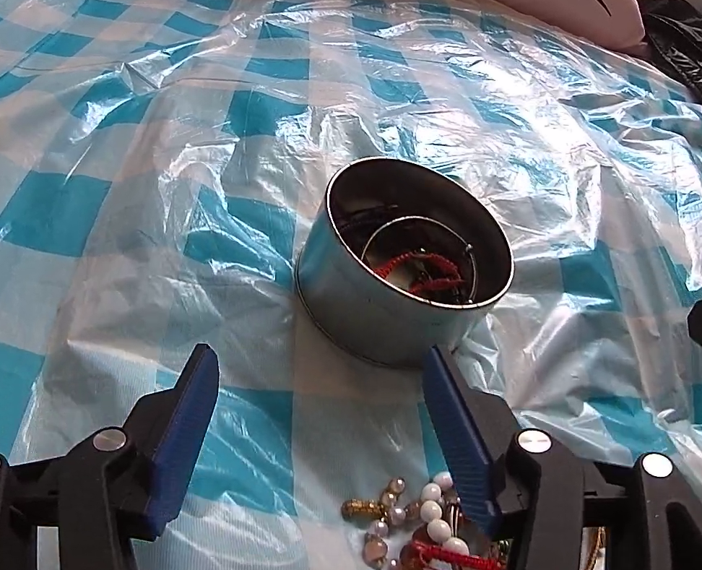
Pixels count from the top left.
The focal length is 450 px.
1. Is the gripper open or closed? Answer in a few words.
The gripper is open.
2. Judging by depth only, is the spot at pixel 225,507 nearer to the viewer than the round metal tin seen at 357,291? True or false?
True
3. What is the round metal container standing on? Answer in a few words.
A checked cloth under clear plastic
4. Is the spot at pixel 97,45 farther from the camera than the spot at pixel 287,320? True or false?
True
5. From this vantage point, how far off is the crinkled blue-and-white checked plastic sheet seen at 46,175 (cm)? Number only.
20.5
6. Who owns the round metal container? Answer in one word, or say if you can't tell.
Unknown
